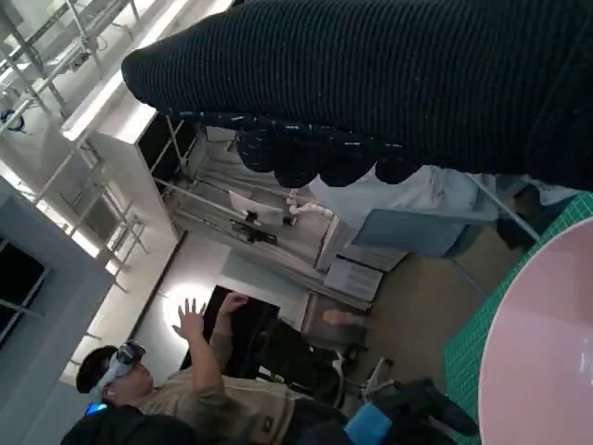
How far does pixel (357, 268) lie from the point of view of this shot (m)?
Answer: 4.329 meters.
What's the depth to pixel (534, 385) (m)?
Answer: 0.279 meters.
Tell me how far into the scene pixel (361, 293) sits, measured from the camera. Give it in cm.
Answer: It's about 429.8 centimeters away.
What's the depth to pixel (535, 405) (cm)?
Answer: That's 27.2 centimeters.
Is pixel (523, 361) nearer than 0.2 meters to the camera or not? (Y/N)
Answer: N
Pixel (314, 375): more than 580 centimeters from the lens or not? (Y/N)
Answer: N
